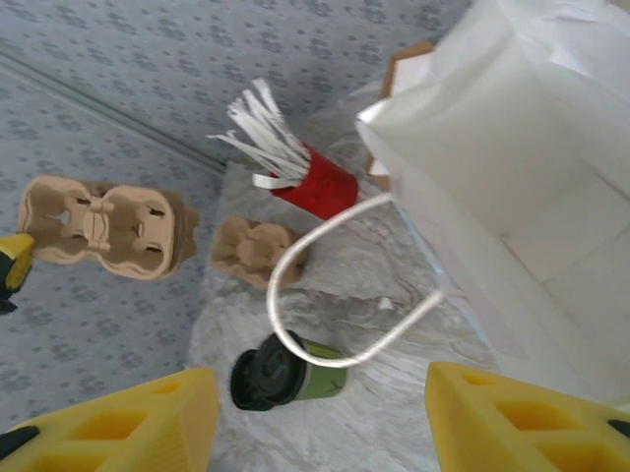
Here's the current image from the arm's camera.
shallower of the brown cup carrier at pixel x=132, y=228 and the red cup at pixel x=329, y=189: brown cup carrier
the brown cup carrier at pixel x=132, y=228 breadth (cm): 10
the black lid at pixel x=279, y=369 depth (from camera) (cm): 46
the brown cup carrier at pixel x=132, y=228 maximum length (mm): 219
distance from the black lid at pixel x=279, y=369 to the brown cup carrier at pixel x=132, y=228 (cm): 25
